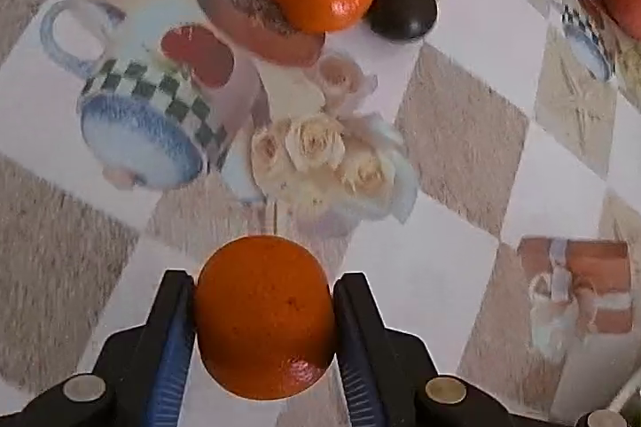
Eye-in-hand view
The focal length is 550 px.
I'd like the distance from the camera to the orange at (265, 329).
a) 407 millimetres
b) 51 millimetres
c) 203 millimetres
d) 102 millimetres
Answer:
d
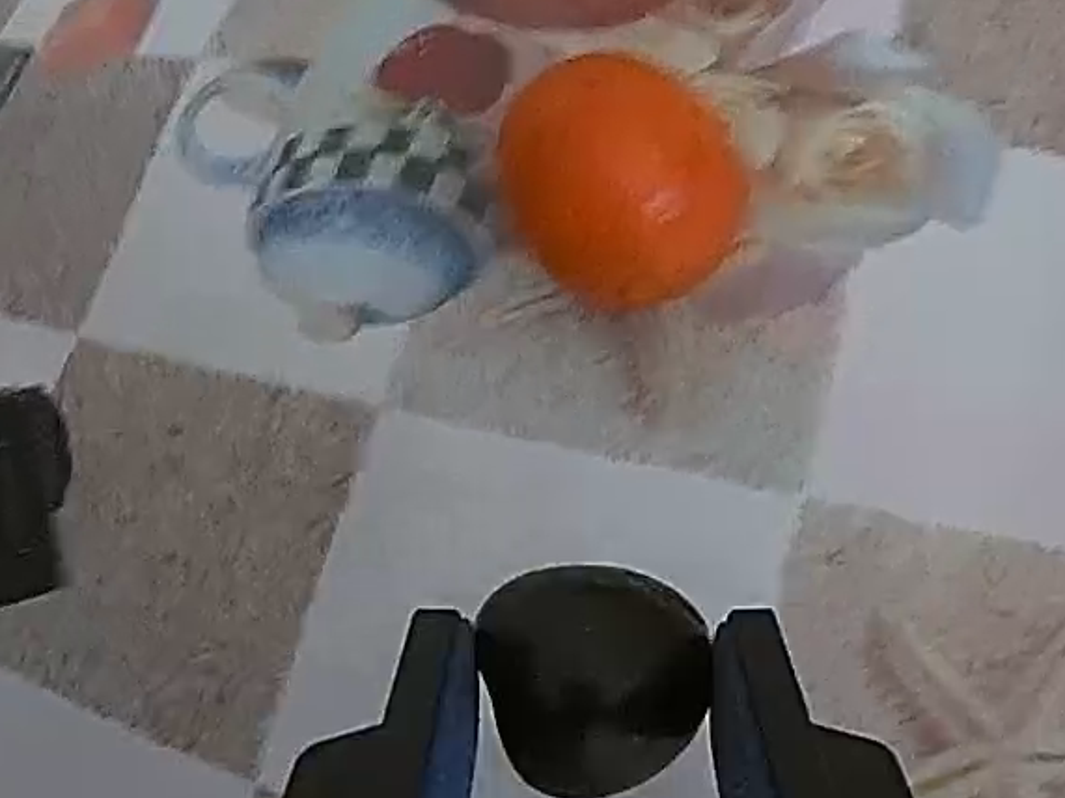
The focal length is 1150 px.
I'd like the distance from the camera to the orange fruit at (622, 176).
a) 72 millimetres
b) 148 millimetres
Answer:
b
